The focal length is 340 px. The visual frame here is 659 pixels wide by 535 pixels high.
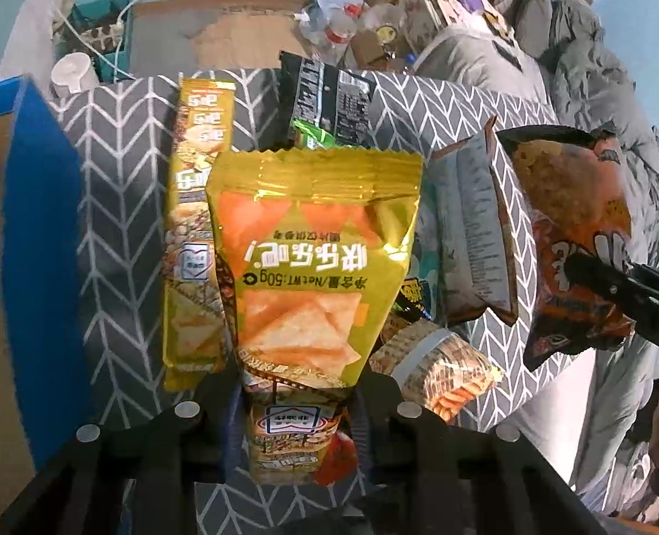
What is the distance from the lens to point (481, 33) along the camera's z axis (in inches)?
32.96

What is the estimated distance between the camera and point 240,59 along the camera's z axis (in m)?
1.023

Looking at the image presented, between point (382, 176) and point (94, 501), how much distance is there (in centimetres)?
9.0

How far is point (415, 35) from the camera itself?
96.1 centimetres

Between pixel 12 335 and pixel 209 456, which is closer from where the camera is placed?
pixel 209 456

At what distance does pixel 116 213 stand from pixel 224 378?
0.185m

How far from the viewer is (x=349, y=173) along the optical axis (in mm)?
66

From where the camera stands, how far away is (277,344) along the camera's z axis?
0.078 m

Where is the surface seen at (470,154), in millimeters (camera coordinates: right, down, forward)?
(117, -91, 245)

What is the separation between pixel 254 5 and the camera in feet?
3.464

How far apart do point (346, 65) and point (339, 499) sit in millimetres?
1284

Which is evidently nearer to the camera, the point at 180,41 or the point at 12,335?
the point at 12,335

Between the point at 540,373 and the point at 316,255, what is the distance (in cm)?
40.8

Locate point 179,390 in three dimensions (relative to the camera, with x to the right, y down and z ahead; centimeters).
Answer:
(-9.8, 8.3, 19.5)

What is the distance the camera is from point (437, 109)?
1.094 ft

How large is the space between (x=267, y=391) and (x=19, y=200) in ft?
0.473

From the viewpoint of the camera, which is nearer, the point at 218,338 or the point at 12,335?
the point at 12,335

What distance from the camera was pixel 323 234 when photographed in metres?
0.065

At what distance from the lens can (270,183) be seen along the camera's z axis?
0.211 ft

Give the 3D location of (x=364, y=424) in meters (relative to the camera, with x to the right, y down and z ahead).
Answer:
(0.010, 0.041, 0.082)

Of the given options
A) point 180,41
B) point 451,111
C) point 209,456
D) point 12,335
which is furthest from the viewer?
point 180,41

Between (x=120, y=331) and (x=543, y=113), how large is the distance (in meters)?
0.633

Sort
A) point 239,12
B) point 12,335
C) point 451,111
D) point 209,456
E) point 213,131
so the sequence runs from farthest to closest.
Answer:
point 239,12, point 451,111, point 213,131, point 12,335, point 209,456
